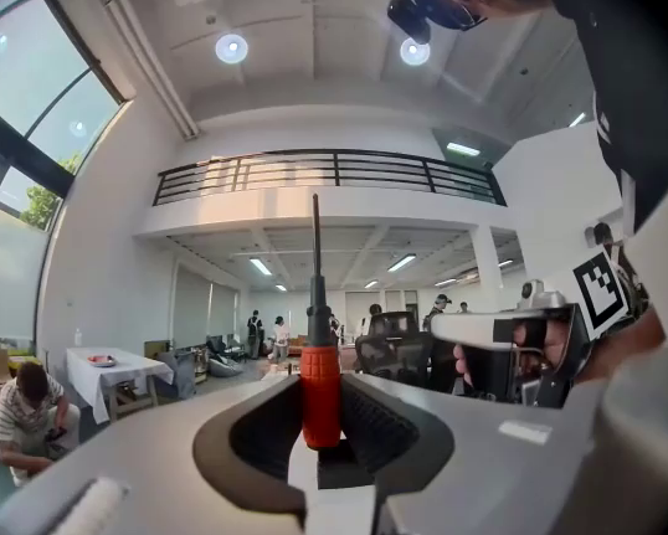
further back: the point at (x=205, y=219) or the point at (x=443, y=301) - the point at (x=443, y=301)
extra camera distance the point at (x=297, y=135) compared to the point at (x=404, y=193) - 0.53 m
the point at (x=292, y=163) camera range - 2.77 m
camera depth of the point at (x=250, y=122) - 3.11 m
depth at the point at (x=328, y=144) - 3.04 m
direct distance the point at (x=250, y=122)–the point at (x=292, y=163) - 1.68 m
